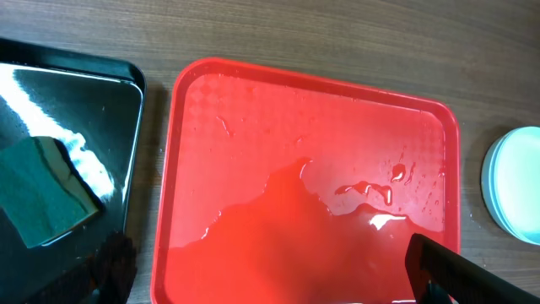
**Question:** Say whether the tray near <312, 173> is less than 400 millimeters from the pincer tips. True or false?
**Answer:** true

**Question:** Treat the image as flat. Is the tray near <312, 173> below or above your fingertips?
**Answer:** The tray near <312, 173> appears above the fingertips in the image.

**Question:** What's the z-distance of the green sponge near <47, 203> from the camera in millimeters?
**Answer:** It's 246 millimeters away.

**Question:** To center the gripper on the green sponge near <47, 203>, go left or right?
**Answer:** I'd say left.

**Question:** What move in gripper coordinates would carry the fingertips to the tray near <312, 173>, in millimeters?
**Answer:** Go 53 millimeters right, 104 millimeters down and 231 millimeters forward.

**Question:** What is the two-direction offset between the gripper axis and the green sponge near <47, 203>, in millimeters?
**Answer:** Move 203 millimeters left and 78 millimeters down.

